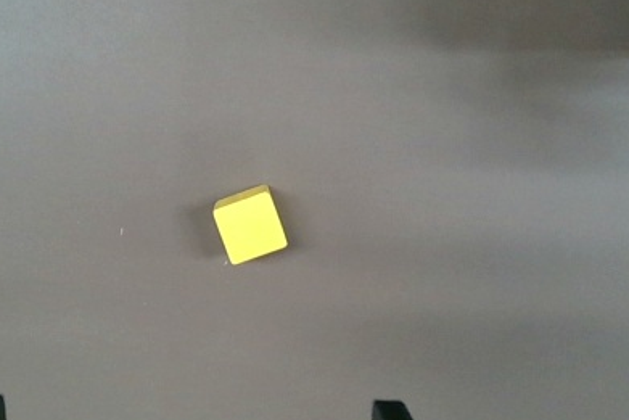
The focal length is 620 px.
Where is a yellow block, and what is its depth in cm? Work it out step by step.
Position in the image: (248, 219)
Edge pixels: (238, 193), (260, 255)
Size in the image = sqrt((260 - 238)^2 + (255 - 193)^2) = 66 px
Physical size: about 5.4 cm
Depth = focal length * physical size / size in the image = 620 * 5.4 / 66 = 50.7 cm
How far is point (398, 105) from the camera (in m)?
0.543
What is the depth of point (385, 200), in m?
0.555
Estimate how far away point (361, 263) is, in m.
0.563
